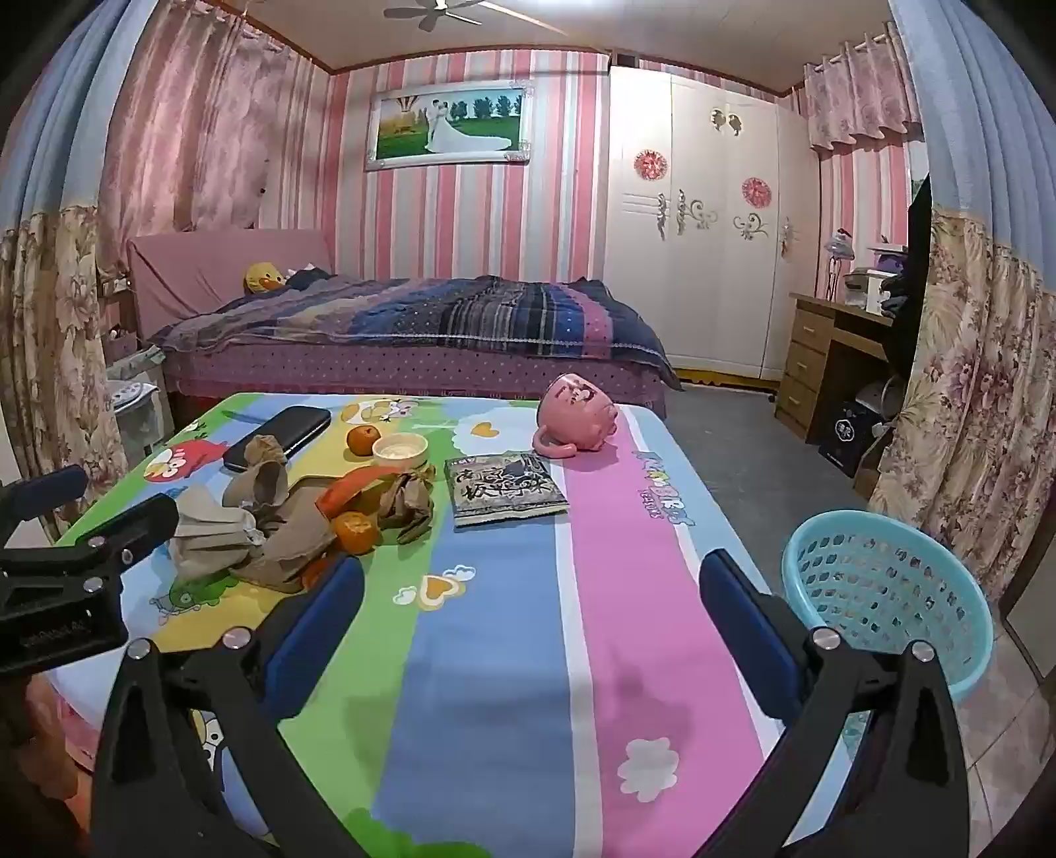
<question>Compared to 10 cm, is the pink mug wider?</question>
<answer>no</answer>
<question>How much distance separates the camera from the turquoise basket?</question>
<answer>32.2 cm</answer>
